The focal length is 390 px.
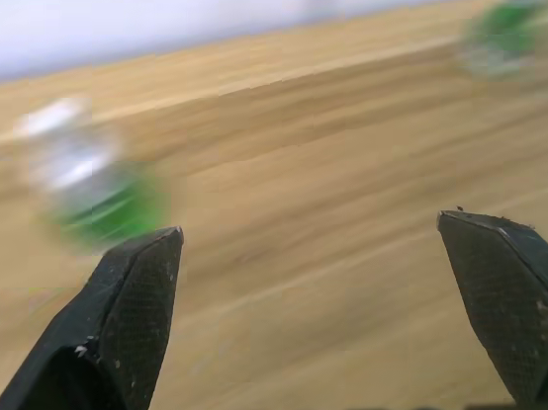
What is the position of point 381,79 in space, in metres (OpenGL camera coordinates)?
(0.088, 0.103, -0.317)

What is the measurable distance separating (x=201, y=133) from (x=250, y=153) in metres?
0.038

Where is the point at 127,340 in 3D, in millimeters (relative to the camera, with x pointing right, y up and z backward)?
(-26, -24, -68)

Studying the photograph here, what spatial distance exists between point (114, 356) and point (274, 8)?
0.342m

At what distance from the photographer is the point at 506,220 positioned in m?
0.083

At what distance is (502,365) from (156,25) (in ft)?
1.067

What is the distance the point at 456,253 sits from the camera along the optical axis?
95 millimetres

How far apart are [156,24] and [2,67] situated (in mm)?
118

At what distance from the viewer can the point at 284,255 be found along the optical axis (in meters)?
0.224

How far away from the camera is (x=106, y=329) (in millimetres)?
63

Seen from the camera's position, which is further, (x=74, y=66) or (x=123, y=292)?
(x=74, y=66)

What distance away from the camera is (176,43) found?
0.329 m

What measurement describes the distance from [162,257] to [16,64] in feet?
0.940

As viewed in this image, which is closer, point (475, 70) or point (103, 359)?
point (103, 359)

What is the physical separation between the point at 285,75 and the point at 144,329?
0.884 feet

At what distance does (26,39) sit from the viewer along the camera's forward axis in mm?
281

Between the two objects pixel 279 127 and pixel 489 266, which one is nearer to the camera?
pixel 489 266

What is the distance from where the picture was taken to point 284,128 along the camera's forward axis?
27.8 cm

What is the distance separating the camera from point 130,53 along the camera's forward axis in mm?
319

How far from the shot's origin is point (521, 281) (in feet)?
0.227

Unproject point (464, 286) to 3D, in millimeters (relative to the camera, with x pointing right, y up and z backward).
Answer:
(45, -19, -91)
